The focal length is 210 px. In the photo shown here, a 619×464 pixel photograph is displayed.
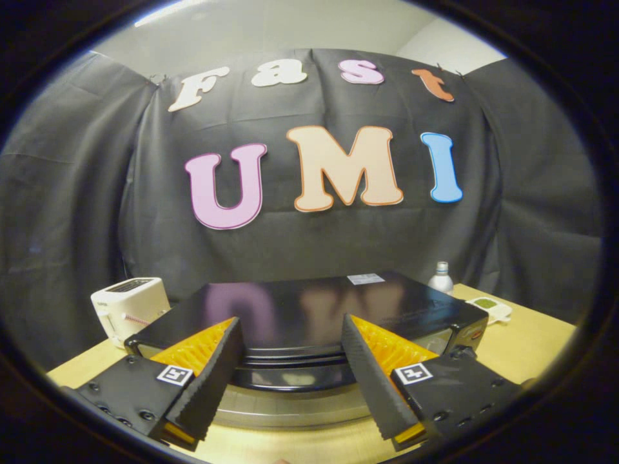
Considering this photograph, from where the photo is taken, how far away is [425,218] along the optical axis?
0.657 m

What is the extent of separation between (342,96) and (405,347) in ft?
2.849

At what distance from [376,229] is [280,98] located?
0.661 metres

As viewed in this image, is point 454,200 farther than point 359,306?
Yes

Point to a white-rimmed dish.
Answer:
[491, 308]

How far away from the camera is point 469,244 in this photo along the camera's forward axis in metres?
0.662

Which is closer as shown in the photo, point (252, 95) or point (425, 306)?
point (425, 306)

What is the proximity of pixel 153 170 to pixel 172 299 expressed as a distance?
605mm

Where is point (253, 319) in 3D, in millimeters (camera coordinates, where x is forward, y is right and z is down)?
(184, -54, 97)

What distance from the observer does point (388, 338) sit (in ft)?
0.338

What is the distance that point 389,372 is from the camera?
7.0 cm

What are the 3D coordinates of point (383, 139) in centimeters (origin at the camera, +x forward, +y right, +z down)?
(64.0, 26.2, -37.1)

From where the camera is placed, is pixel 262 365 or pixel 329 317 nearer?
pixel 262 365

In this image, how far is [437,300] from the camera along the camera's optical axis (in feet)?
0.614

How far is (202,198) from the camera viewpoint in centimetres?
65.2

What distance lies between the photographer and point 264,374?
0.371 feet

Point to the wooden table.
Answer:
(526, 348)

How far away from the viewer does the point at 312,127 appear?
638 millimetres

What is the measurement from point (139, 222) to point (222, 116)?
0.582 metres

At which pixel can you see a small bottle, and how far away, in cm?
(441, 277), 37.9 cm
